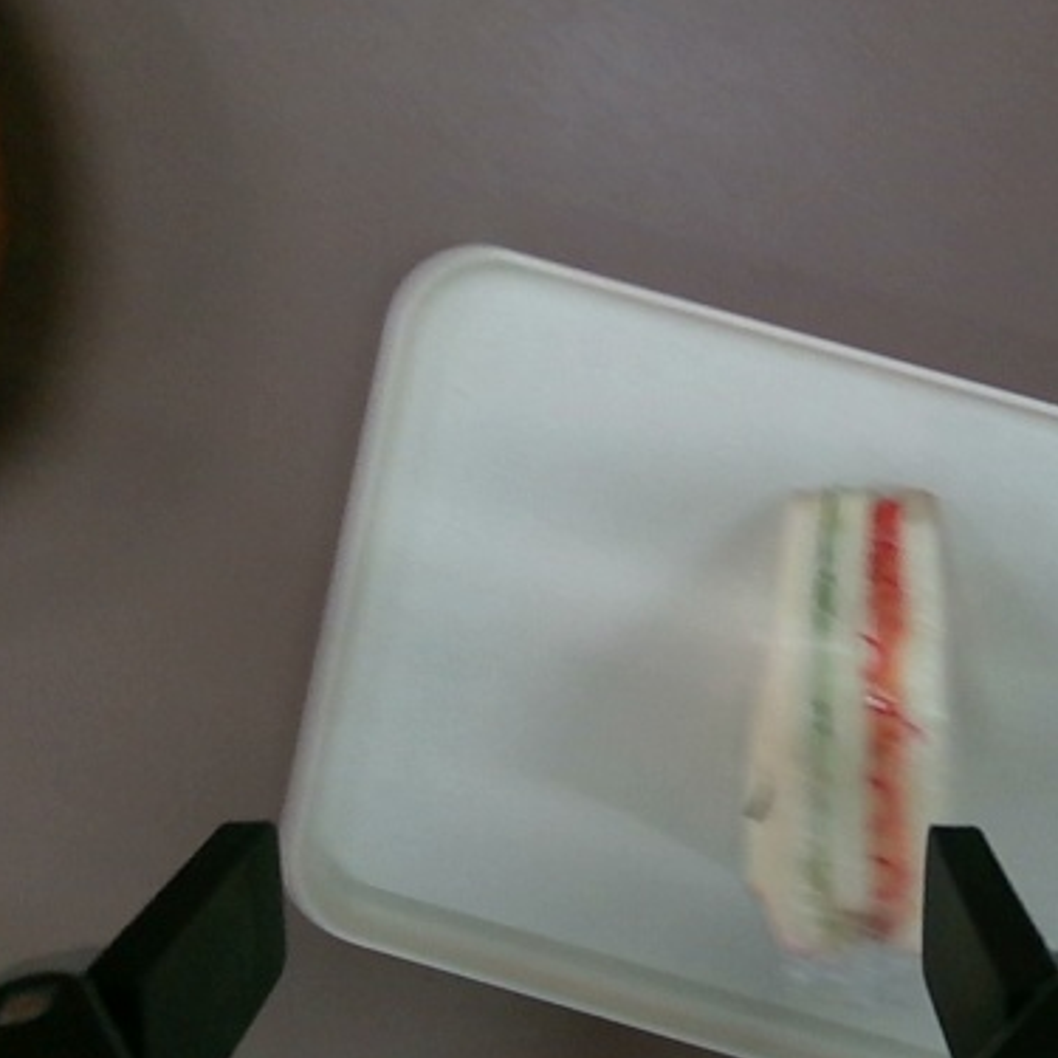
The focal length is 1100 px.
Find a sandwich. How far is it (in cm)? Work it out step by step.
Position in the image: (850, 718)
Edge pixels: (834, 948), (862, 492)
Apparent size = √((862 − 834)² + (948 − 492)²) = 457 px
Actual size ≈ 14.6 cm
Distance = focal length × actual size / apparent size = 1100 × 14.6 / 457 = 35.1 cm
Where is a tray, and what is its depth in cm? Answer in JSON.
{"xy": [543, 560], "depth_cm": 38.7}
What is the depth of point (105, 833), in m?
0.424
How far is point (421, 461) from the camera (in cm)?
38.3
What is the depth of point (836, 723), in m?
0.347
